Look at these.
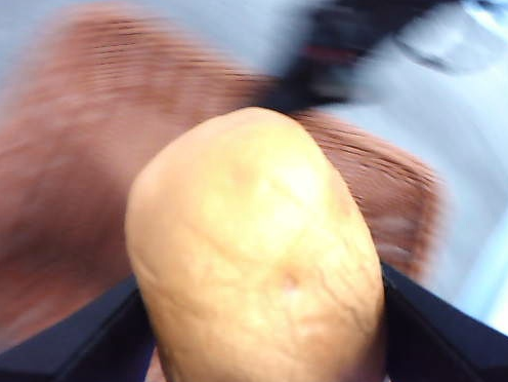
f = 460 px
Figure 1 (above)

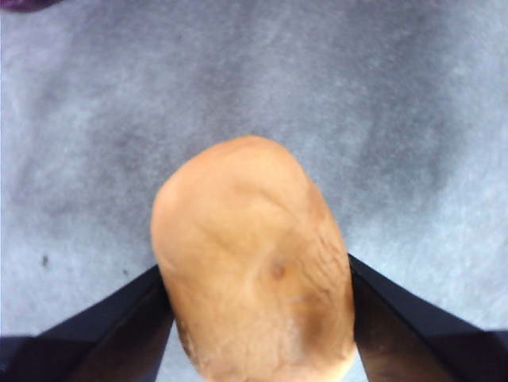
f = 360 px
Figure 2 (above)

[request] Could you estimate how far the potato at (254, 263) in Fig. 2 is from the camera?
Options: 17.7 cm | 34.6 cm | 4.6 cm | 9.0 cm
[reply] 9.0 cm
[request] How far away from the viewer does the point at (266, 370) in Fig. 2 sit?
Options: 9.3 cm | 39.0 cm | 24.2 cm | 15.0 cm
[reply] 9.3 cm
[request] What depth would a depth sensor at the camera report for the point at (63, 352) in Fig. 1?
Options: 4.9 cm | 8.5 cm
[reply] 8.5 cm
